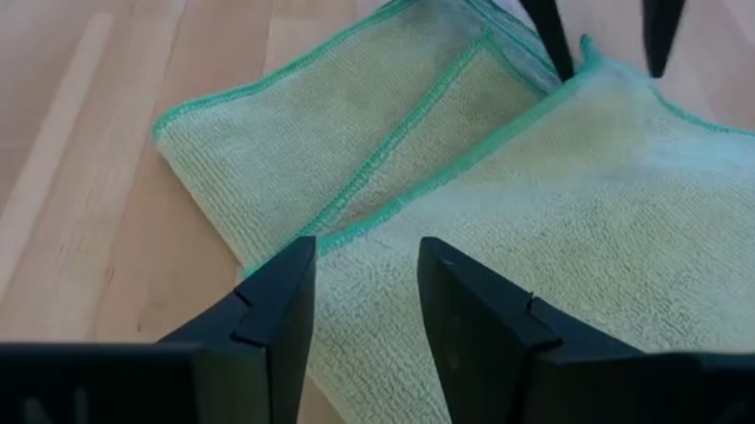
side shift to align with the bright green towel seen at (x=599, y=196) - 0.107 meters to the right
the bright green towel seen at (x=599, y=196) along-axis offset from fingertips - 0.083 meters
